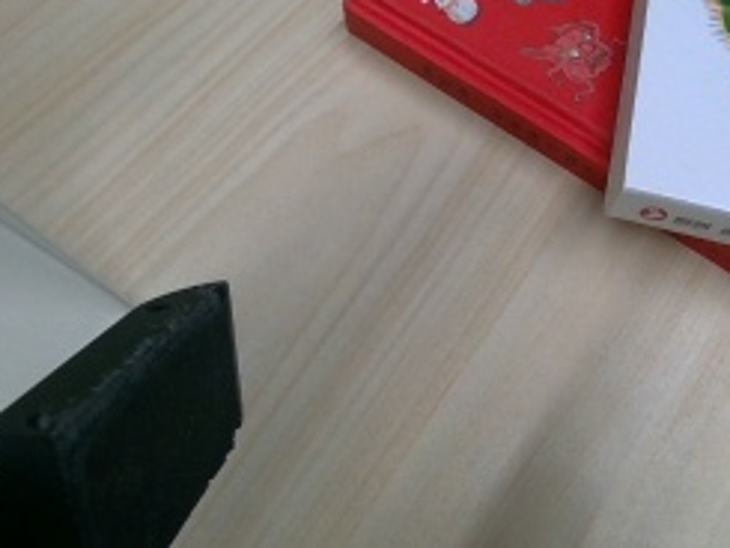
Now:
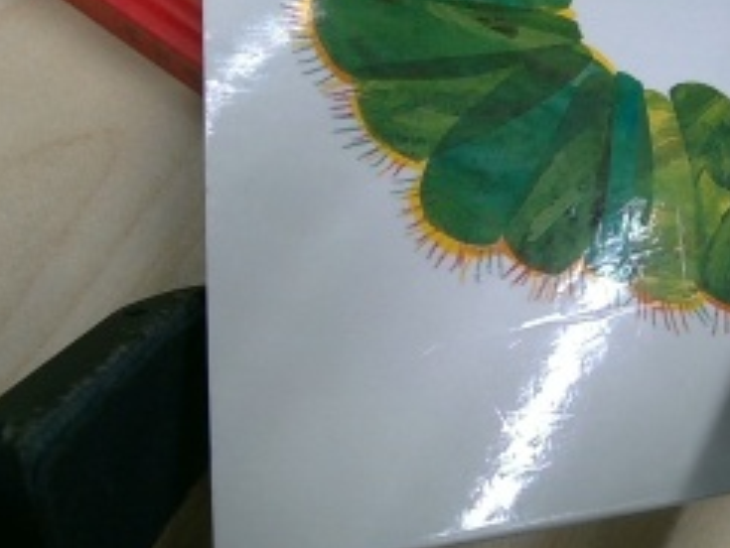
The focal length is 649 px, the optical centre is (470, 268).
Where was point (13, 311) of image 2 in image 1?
[376, 227]
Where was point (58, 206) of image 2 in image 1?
[392, 171]
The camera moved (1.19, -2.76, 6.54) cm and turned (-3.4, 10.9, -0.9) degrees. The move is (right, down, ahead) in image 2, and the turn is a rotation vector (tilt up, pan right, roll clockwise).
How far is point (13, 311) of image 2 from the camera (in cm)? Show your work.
In image 1: (376, 227)
Lens distortion: small
Corrected for the turn = (376, 227) rotated by (3.4, -10.9, 0.9) degrees = (245, 183)
Disparity in x = 245 - 13 = 232 px
Pixels from centre = 245 - 470 = -225 px
Depth = (focal length · move right - pixels from centre · move ahead) / disparity = (649 · 1.19 - (-225) · 6.54) / 232 = (772.31 - (-1471.5)) / 232 = 2243.81 / 232 = 9.7 cm
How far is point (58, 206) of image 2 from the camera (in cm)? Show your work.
In image 1: (392, 171)
Lens distortion: small
Corrected for the turn = (392, 171) rotated by (3.4, -10.9, 0.9) degrees = (263, 124)
Disparity in x = 263 - 58 = 205 px
Pixels from centre = 263 - 470 = -207 px
Depth = (focal length · move right - pixels from centre · move ahead) / disparity = (649 · 1.19 - (-207) · 6.54) / 205 = (772.31 - (-1353.78)) / 205 = 2126.09 / 205 = 10.4 cm
